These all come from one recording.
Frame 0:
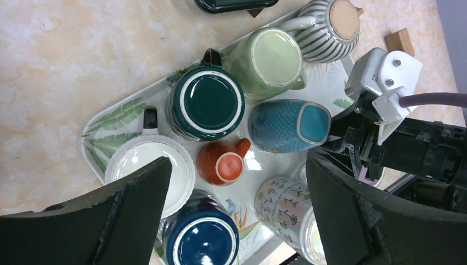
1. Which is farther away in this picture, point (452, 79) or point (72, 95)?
point (452, 79)
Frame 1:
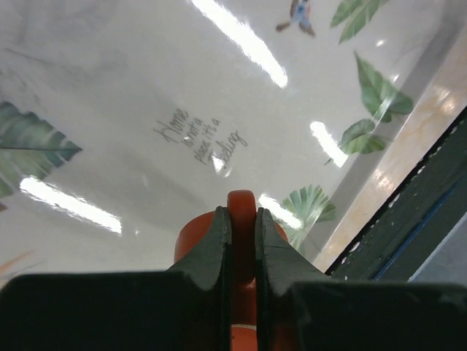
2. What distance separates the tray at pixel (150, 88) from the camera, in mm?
~192 mm
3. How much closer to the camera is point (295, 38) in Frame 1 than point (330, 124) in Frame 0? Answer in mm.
81 mm
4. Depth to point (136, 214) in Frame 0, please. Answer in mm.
~99 mm
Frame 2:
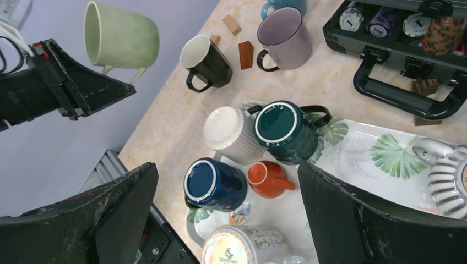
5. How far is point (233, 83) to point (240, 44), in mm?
~93 mm
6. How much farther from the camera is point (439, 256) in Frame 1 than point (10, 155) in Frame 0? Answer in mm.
118 mm
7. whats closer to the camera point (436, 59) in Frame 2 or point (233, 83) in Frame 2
point (436, 59) in Frame 2
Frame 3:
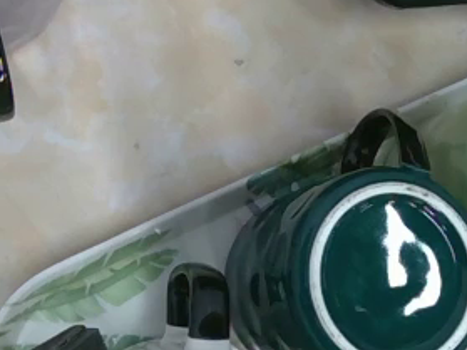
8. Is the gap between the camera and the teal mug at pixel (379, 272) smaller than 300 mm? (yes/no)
yes
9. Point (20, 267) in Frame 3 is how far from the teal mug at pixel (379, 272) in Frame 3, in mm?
~151 mm
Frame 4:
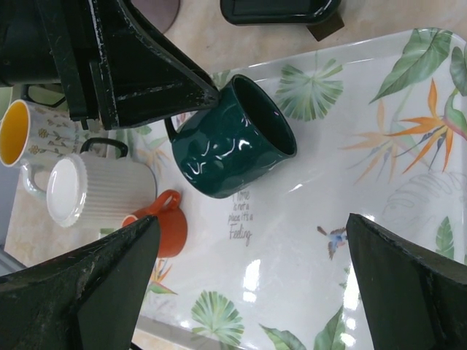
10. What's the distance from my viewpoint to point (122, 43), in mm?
~197 mm
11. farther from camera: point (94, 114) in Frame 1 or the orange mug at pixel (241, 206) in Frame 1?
point (94, 114) in Frame 1
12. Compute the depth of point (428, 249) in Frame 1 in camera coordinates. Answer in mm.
~371 mm
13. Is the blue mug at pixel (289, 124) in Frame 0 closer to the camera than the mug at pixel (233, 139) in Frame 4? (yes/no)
no
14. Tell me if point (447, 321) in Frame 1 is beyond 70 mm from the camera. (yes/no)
no
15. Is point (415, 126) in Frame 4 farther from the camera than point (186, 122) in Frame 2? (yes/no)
no
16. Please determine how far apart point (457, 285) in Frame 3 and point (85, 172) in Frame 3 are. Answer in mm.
~164 mm
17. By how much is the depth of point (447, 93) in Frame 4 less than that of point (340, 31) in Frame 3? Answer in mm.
131 mm
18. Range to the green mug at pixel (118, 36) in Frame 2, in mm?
~325 mm
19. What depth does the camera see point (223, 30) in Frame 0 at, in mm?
~364 mm
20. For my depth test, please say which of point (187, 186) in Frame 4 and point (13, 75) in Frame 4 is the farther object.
point (187, 186) in Frame 4
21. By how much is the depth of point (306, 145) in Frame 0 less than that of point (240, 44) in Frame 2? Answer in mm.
284 mm
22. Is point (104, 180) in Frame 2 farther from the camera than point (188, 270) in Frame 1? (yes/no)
yes
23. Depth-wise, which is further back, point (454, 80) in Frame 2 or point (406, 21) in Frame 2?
point (406, 21) in Frame 2
